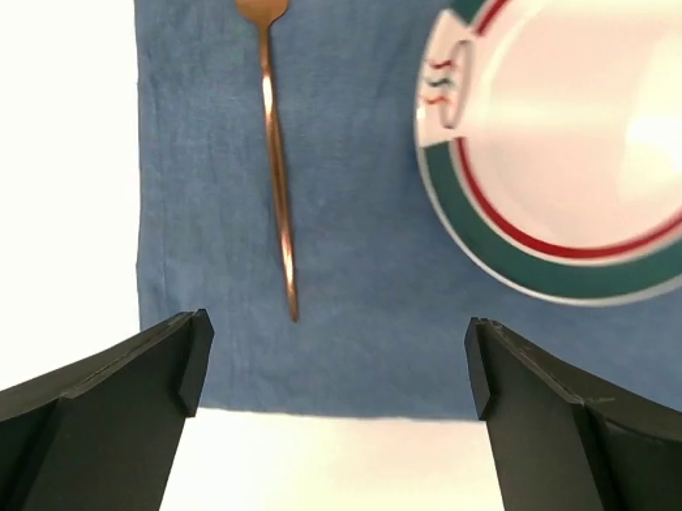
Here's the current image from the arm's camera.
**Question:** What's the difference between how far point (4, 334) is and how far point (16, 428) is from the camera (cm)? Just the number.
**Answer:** 22.7

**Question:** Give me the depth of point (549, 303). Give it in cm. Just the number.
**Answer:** 29.3

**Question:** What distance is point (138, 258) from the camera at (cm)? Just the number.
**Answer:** 28.0

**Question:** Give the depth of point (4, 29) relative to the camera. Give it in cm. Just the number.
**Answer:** 25.4

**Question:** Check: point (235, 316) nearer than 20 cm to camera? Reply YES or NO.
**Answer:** NO.

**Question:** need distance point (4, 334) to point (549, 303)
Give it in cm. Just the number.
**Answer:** 31.8

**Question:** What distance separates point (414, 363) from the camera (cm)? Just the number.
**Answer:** 30.3

